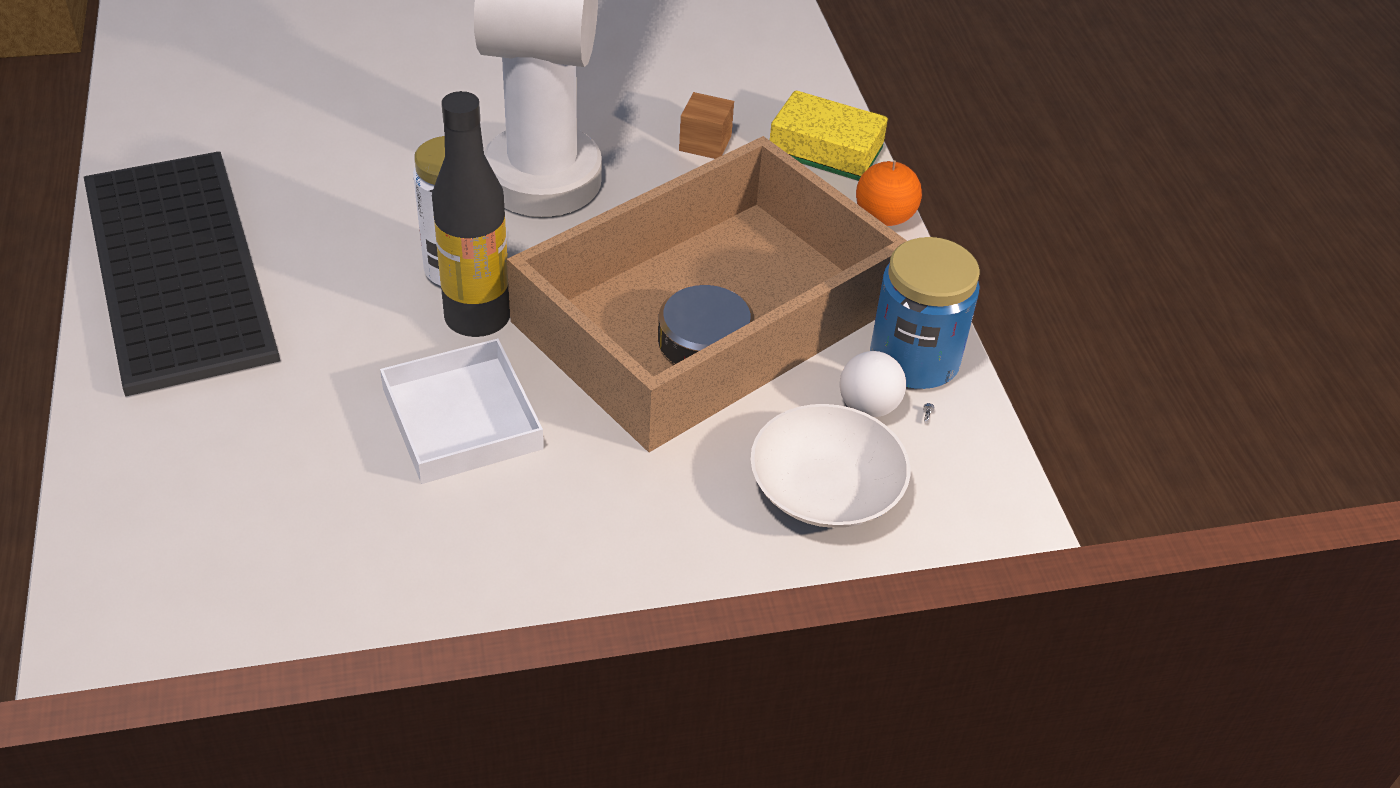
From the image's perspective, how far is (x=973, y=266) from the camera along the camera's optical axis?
49.22 inches

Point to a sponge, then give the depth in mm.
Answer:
(829, 134), 1496 mm

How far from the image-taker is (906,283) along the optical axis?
1.232m

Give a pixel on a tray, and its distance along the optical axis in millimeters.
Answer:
(461, 410), 1258 millimeters

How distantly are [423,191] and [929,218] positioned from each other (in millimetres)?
1711

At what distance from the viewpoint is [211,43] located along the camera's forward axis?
1.621m

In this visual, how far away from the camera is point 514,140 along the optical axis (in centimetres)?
141.6

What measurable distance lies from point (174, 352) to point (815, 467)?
558 millimetres

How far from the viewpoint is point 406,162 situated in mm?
1493

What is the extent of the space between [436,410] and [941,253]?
44.9 centimetres

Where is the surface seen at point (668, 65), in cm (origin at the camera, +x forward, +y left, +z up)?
(163.5, 3.5, 36.3)

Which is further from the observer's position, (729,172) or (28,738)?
(729,172)

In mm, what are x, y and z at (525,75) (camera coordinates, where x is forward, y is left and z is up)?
(1353, 159, 291)

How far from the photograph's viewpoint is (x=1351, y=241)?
2.864 meters

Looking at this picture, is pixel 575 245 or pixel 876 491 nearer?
pixel 876 491

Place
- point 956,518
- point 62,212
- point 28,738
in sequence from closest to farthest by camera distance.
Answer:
point 28,738 → point 956,518 → point 62,212

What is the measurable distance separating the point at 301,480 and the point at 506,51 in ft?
1.397

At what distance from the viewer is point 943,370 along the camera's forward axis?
1289mm

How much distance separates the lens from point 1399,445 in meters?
2.492
